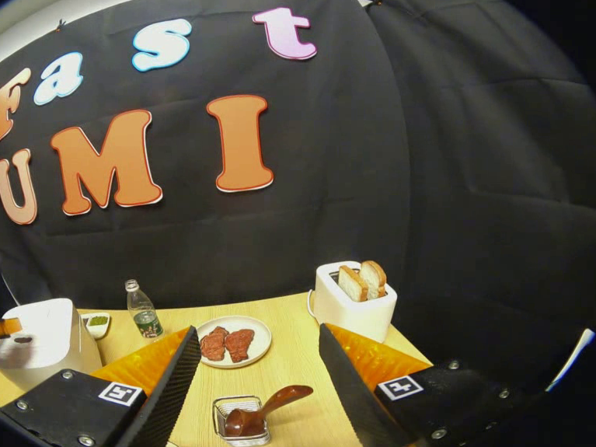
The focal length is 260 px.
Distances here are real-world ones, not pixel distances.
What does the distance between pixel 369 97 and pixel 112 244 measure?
38.16 inches

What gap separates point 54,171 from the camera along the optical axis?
1.550ft

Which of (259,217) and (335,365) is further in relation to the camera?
(259,217)

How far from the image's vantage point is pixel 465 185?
0.621 m

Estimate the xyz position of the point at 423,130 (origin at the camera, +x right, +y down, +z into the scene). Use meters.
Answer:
(0.436, -0.340, 0.714)

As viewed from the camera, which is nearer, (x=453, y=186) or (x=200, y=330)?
(x=200, y=330)

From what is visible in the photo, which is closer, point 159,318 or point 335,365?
point 335,365

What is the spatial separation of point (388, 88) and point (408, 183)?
38.1 centimetres

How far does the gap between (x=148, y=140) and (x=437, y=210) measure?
0.896 meters

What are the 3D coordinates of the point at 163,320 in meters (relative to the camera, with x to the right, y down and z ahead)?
(-0.368, 0.320, 0.585)

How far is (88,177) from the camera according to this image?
0.518m

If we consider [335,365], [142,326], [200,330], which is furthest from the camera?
[200,330]

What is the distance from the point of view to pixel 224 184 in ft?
2.125

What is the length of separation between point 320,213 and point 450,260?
1.520ft

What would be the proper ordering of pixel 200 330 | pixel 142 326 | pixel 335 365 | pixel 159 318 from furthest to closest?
pixel 159 318
pixel 200 330
pixel 142 326
pixel 335 365

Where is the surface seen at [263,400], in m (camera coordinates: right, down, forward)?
(-0.041, 0.355, 0.334)

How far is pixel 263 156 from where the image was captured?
656 millimetres

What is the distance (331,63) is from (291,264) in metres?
0.741

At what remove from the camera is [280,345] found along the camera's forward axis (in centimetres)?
49.6

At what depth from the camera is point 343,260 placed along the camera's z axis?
806 mm

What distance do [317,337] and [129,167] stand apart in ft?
2.272

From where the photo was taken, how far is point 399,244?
85.6 centimetres

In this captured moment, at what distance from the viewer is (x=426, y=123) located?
69.3 centimetres
